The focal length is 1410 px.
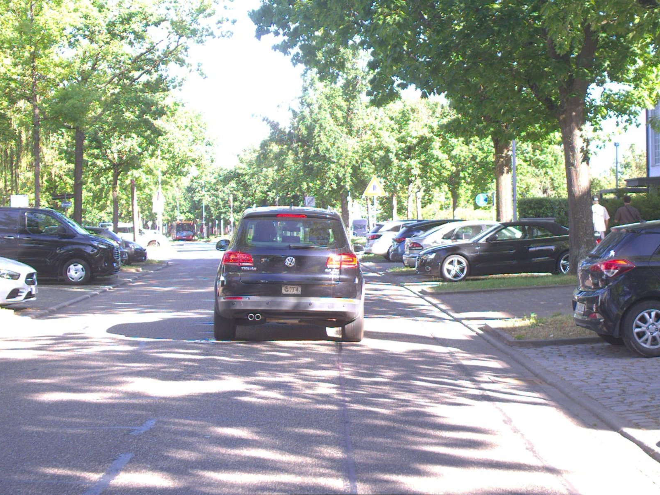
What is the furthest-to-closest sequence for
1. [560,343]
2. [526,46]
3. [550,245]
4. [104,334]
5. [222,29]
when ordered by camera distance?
[222,29] → [550,245] → [526,46] → [104,334] → [560,343]

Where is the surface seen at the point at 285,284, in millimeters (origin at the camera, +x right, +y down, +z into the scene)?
(-505, 416, 16135)

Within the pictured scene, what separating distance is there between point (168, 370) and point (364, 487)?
6214 mm

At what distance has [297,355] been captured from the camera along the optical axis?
1530cm

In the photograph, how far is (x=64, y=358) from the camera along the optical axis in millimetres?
15498

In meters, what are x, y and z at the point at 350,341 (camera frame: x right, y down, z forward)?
(0.25, 1.12, 16.98)

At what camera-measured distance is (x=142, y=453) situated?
911cm

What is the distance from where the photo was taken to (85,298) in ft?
92.3

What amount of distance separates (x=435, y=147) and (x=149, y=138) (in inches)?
450

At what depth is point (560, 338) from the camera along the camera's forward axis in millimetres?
17145

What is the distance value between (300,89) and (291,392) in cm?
6825

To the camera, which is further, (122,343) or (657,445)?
(122,343)

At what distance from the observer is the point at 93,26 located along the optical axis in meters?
43.2

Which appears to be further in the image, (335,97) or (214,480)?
(335,97)

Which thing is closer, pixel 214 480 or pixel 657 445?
pixel 214 480

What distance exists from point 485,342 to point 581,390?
498 centimetres

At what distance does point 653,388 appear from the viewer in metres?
12.6

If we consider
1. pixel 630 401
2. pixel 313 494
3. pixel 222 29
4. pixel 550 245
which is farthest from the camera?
pixel 222 29

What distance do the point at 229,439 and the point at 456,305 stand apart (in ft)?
49.8

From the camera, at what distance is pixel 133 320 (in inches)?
830

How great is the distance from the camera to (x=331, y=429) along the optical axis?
33.3ft

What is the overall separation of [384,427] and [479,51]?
64.6ft

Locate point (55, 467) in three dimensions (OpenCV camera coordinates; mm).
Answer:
(-1621, 1288, 8367)
